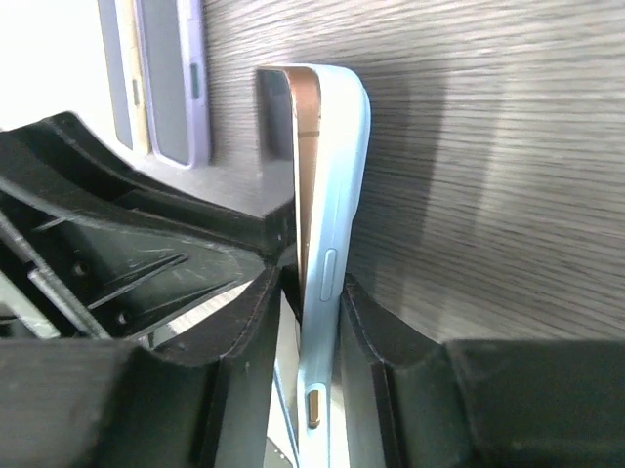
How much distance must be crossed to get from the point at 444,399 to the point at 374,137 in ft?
0.375

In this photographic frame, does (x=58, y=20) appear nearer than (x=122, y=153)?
No

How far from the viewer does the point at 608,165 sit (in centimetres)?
8.8

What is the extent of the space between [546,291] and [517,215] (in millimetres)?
22

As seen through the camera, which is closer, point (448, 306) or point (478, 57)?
point (478, 57)

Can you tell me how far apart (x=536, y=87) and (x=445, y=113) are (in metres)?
0.026

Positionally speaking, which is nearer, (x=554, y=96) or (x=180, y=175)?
(x=554, y=96)

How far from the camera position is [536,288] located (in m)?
0.107

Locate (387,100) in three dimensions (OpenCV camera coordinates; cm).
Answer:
(2.5, -4.6, 13.1)

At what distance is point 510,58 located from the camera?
0.099 metres

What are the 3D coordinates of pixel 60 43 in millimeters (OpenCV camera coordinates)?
(-341, -256, 509)

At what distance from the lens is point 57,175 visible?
0.510ft

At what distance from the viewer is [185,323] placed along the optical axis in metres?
0.347

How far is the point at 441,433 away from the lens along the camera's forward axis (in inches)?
1.47

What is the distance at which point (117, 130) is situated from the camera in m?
0.351

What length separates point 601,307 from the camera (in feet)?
0.313

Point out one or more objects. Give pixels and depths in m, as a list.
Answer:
- blue case (337,175): 0.100 m

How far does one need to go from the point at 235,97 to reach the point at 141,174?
64mm
